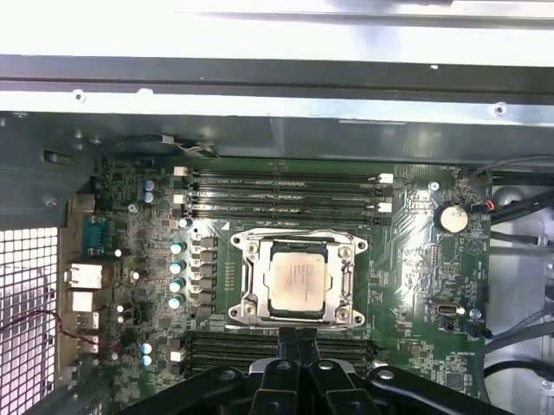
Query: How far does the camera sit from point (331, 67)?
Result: 0.110 metres
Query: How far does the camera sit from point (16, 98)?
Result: 0.116 metres
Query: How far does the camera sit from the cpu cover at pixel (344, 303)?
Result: 0.255 metres
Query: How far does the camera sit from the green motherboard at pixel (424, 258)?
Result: 0.257 metres
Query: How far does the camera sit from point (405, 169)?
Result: 0.257 metres
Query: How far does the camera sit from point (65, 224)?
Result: 0.237 metres
